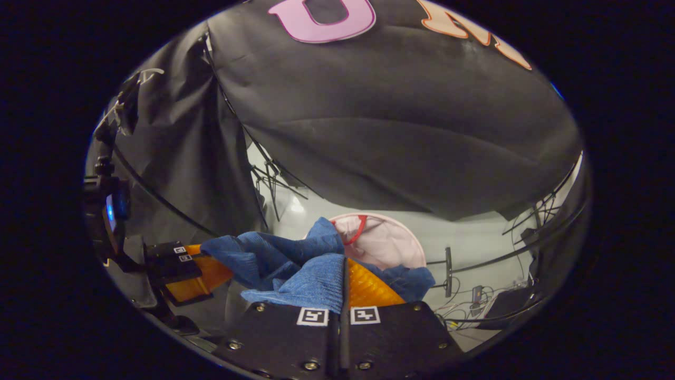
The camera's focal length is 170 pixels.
Which has the larger depth value, the hamper at (x=393, y=237) or pixel (x=443, y=245)?
pixel (x=443, y=245)
For this photo, is pixel (x=234, y=219) or pixel (x=446, y=84) closer to the camera?
pixel (x=446, y=84)
Estimate depth: pixel (x=310, y=296). Use mm.
82 millimetres
What distance is there between the hamper at (x=393, y=237) and pixel (x=446, y=84)? Use mm.
507 millimetres
